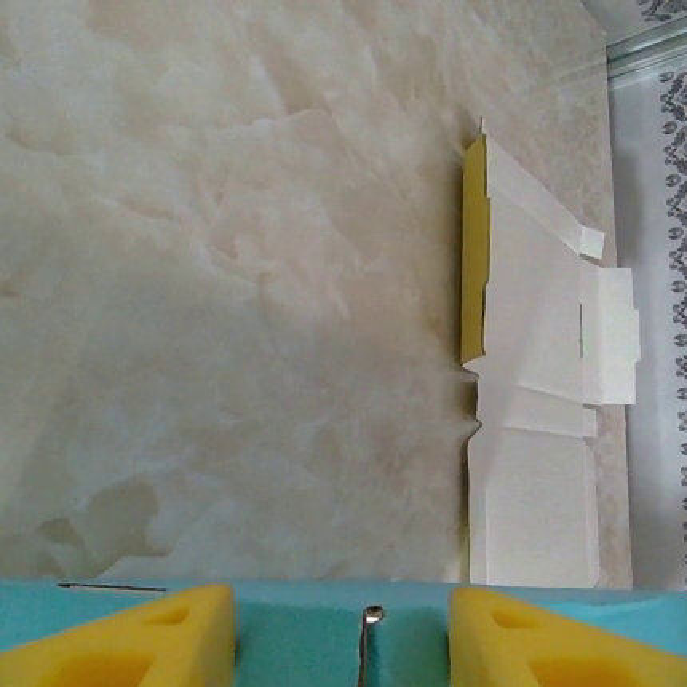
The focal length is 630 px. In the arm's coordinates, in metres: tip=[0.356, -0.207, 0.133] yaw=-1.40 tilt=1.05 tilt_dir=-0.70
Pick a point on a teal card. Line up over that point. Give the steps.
Teal card: pixel (299, 673)
Going straight down, the gripper lands at: (339, 618)
Offset right in the image ~ -0.004 m
Offset up in the image ~ -0.009 m
Image right, in the arm's axes = (cos(yaw), sin(yaw)) = (cos(-1.40), sin(-1.40)) = (0.170, -0.985)
Image up, in the arm's axes = (-sin(yaw), cos(yaw)) = (0.985, 0.170)
Move = offset right * image right + offset up * image up = -0.004 * (0.170, -0.985) + (-0.009) * (0.985, 0.170) = (-0.010, 0.002) m
Goal = tip + move = (0.356, -0.207) + (-0.010, 0.002) = (0.346, -0.205) m
Length of the move = sqrt((-0.010)**2 + 0.002**2) = 0.010 m
Lined up already (within 0.02 m)? 0.010 < 0.02, so yes
